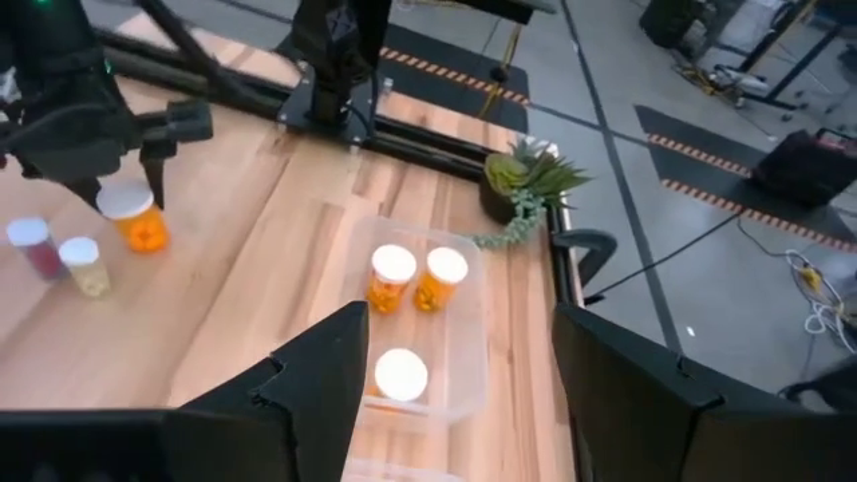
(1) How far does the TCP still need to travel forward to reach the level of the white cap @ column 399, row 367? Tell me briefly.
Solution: 213 mm.
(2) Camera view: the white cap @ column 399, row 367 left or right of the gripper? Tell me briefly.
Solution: Left, as far as I can tell.
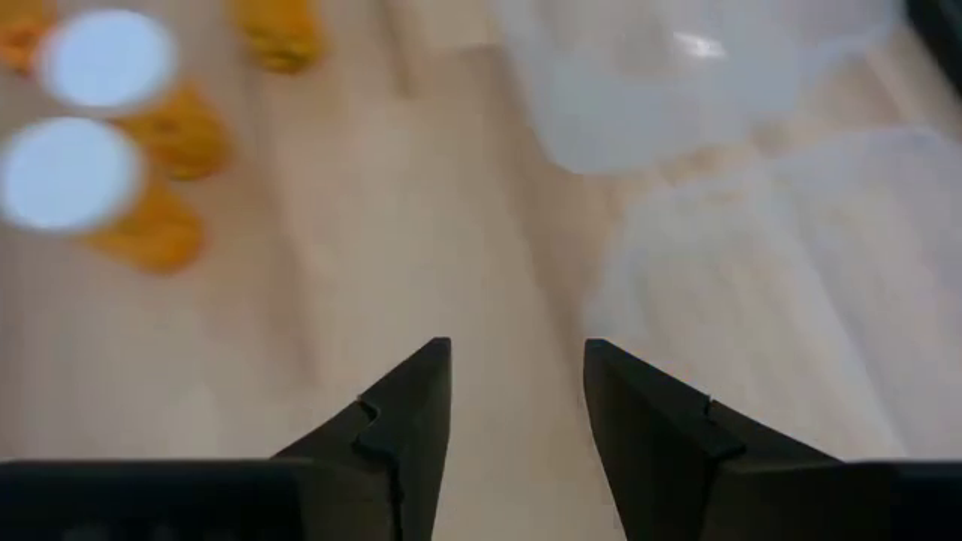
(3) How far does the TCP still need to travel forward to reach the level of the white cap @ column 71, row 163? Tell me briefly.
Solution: 82 mm.
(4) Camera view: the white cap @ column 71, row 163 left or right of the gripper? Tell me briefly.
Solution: Left, as far as I can tell.
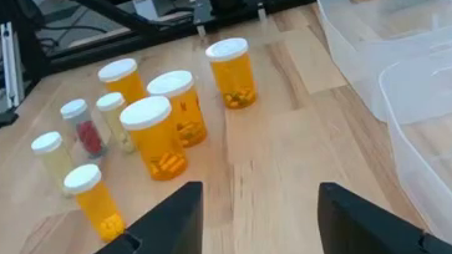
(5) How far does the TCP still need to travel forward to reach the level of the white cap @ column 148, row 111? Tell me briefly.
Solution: 237 mm.
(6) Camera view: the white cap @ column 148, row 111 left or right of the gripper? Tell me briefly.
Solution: Left, as far as I can tell.
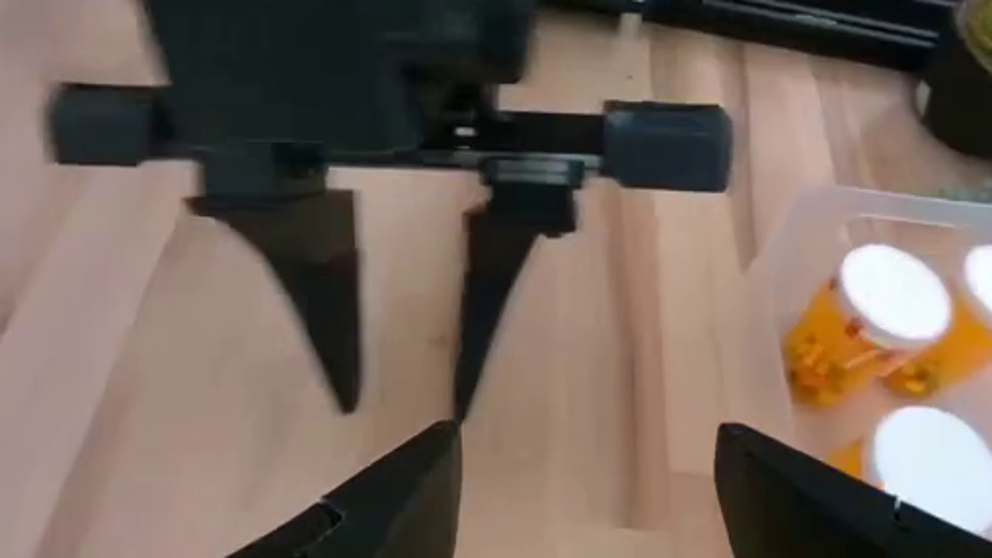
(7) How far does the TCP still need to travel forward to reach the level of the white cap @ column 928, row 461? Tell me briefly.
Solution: 86 mm.
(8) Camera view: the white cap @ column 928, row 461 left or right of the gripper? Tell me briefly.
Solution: Right, as far as I can tell.
